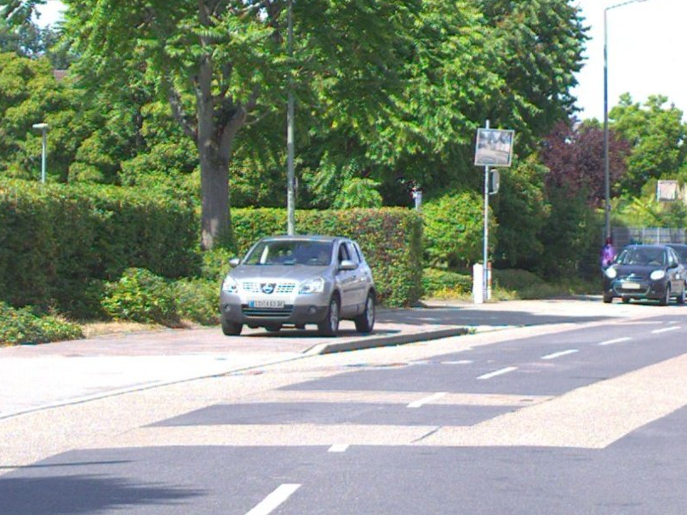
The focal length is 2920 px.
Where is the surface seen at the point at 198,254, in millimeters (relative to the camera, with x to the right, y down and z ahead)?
(-2725, -45, 55084)

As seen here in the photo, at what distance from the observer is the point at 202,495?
16.1 meters

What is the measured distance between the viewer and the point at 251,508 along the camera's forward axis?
613 inches

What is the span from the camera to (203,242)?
55.2 metres

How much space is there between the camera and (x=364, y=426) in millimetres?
22674

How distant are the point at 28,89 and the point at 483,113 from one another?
12589 millimetres

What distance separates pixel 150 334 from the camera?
40.3m

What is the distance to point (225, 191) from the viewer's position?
6644cm

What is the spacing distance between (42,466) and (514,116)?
179 feet

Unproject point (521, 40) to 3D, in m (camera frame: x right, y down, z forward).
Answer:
(4.58, -5.56, 75.27)

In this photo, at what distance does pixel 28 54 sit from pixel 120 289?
31.1 meters

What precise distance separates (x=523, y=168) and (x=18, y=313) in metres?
39.7

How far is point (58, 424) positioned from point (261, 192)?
1720 inches

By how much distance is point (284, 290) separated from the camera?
147ft

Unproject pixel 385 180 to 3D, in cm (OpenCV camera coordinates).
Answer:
(106, -191, 7375)

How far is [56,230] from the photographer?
46989 mm

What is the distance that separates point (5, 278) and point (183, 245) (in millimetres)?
11579

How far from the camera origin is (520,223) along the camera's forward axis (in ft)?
244
